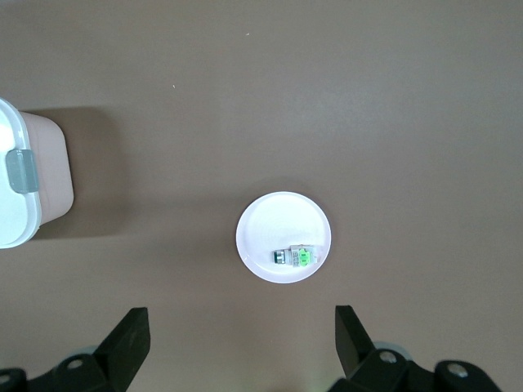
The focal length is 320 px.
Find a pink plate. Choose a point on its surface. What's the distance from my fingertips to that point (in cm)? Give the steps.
Where the fingertips would meet: pixel (242, 312), depth ≈ 16.4 cm
Pink plate: pixel (265, 224), depth ≈ 62.2 cm
Ahead = object depth − fingertip depth = 62.2 − 16.4 = 45.8 cm
Right of the fingertips ≈ 1.6 cm
Down from the fingertips ≈ -0.6 cm
Straight-line distance = √(ahead² + right² + down²) = √(45.8² + 1.6² + (-0.6)²) = 45.8 cm
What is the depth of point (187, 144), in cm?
61.0
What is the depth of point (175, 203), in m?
0.628
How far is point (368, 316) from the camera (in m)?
0.652
